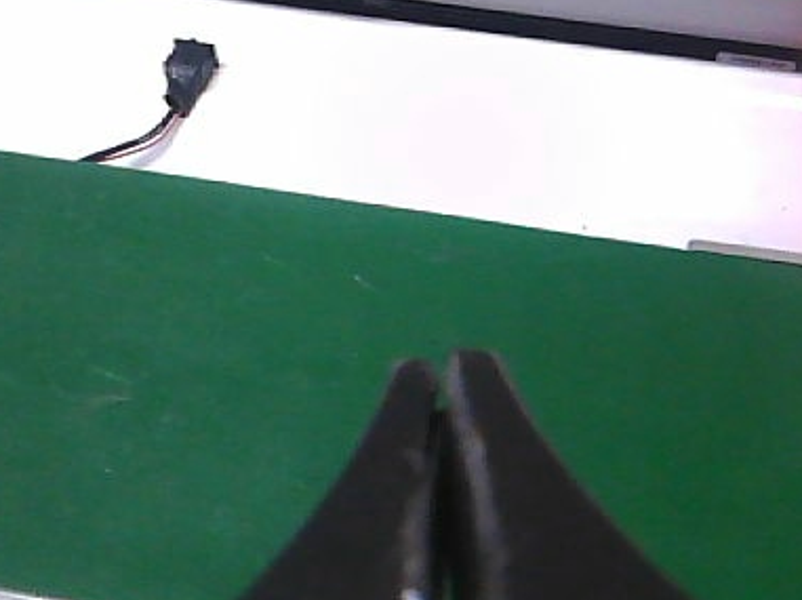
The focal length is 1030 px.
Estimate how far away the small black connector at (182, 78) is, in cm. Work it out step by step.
True span ≈ 3.5 cm
Edge pixels: (168, 104), (202, 43)
Span in pixels = √((202 - 168)² + (104 - 43)²) = 70 px
Depth = focal length × true span / span in pixels = 1030 × 3.5 / 70 = 51.5 cm
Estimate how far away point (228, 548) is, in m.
0.287
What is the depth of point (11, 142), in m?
0.479
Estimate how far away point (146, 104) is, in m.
0.495
